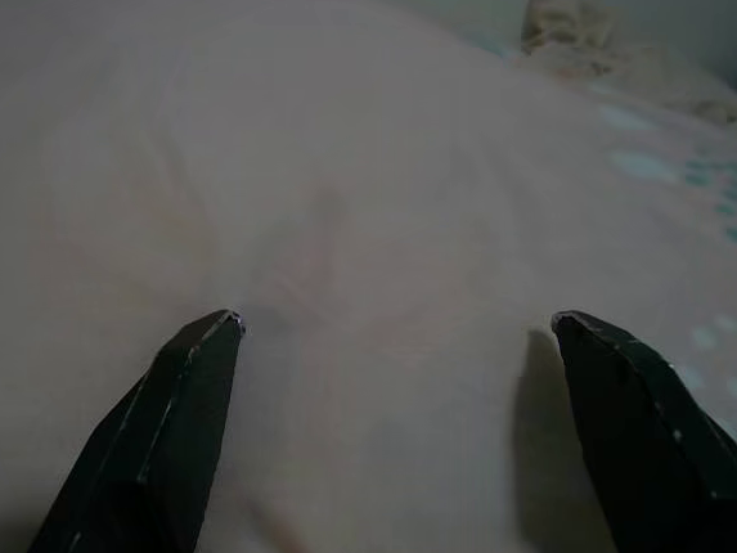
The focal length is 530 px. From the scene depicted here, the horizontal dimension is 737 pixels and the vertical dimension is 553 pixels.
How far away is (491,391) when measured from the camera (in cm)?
11.0

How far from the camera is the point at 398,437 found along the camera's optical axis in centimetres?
9.9

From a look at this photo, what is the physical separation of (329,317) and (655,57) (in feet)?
3.194

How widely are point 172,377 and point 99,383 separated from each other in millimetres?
32

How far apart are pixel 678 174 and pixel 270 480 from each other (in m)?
0.178

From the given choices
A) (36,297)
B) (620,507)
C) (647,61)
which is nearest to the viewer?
(620,507)

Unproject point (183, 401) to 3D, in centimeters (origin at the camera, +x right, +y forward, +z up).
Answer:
(-2.7, 7.5, -1.8)

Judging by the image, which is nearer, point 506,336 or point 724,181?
point 506,336

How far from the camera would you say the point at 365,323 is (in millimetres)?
118

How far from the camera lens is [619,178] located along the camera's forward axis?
177 mm

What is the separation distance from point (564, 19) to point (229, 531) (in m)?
0.973

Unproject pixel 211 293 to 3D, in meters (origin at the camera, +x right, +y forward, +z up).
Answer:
(-0.035, 0.119, -0.004)

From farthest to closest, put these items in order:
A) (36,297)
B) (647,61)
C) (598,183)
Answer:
(647,61)
(598,183)
(36,297)

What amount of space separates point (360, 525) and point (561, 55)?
0.919 m

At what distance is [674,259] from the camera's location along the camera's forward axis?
0.149 metres

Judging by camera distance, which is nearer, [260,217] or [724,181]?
[260,217]

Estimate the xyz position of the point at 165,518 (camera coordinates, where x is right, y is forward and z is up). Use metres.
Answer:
(-0.027, 0.069, -0.032)

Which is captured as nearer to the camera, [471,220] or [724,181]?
[471,220]

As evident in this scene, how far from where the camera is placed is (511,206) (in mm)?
154

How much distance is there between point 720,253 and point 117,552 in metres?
0.171

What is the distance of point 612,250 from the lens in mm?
145

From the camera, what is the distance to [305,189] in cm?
14.6

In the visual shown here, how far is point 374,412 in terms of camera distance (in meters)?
0.102
